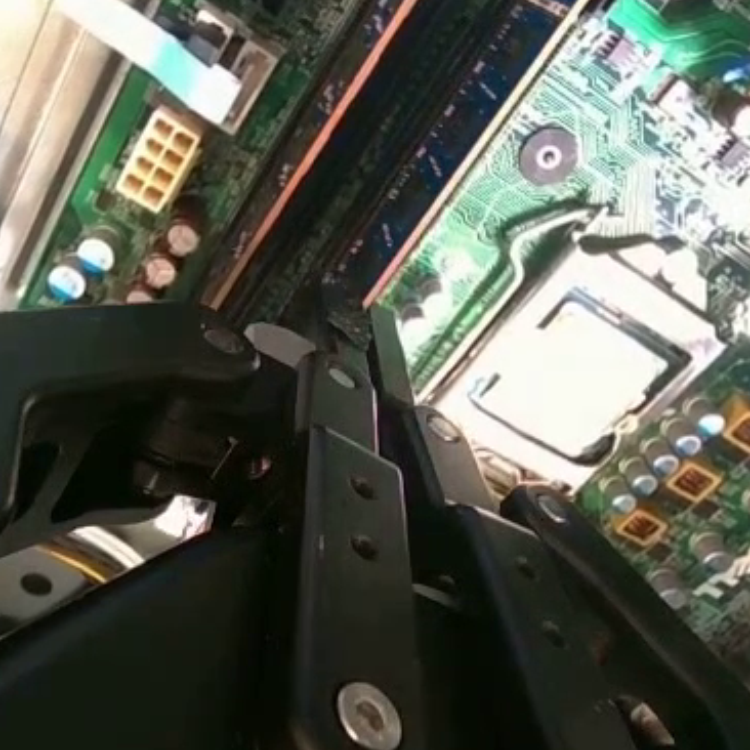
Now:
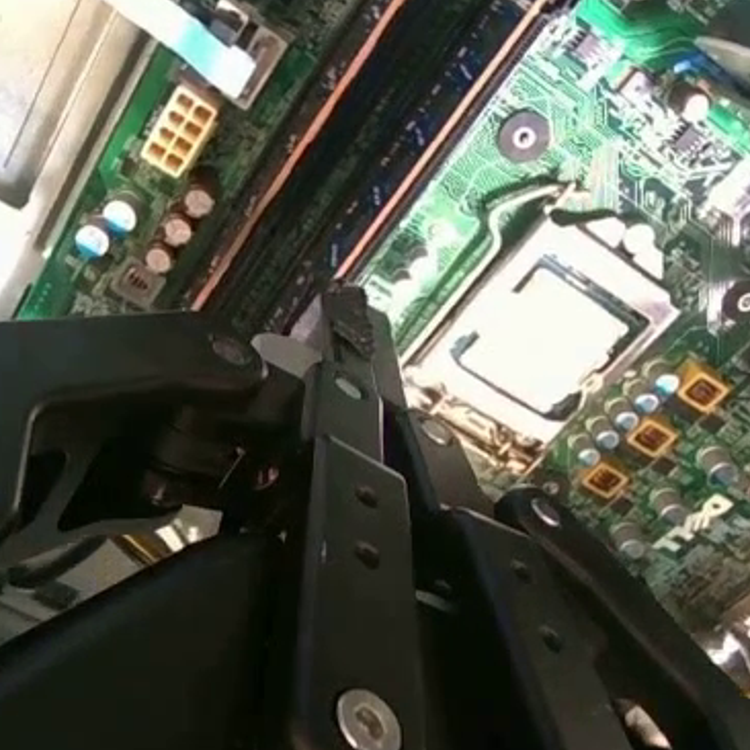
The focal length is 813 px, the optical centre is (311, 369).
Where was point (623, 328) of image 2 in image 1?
[662, 365]
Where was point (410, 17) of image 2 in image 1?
[418, 26]
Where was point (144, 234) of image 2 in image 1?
[125, 272]
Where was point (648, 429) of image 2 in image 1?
[689, 472]
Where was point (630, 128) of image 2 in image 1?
[669, 143]
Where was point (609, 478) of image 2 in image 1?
[646, 525]
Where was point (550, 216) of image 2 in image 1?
[579, 243]
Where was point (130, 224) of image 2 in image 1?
[107, 263]
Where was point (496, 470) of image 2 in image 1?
hidden
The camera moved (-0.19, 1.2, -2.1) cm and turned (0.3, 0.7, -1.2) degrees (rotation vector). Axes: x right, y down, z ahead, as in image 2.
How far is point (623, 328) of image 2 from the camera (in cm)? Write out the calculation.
Same point in image 1: (662, 365)
Lens distortion: small
Without the rotation = (662, 365) rotated by (-0.3, -0.7, 1.2) degrees = (650, 376)
Shift in y = 376 - 328 = 48 px
Pixels from centre = 376 - 369 = 7 px
Depth = (focal length · move down - pixels from centre · move ahead) / shift = (813 · 1.2 - 7 · (-2.1)) / 48 = (975.6 - (-14.7)) / 48 = 990.3 / 48 = 20.6 cm
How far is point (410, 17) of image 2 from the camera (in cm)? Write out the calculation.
Same point in image 1: (418, 26)
Lens distortion: small
Without the rotation = (418, 26) rotated by (-0.3, -0.7, 1.2) degrees = (415, 34)
Shift in y = 34 - 17 = 17 px
Pixels from centre = 34 - 369 = -335 px
Depth = (focal length · move down - pixels from centre · move ahead) / shift = (813 · 1.2 - (-335) · (-2.1)) / 17 = (975.6 - 703.5) / 17 = 272.1 / 17 = 16.0 cm
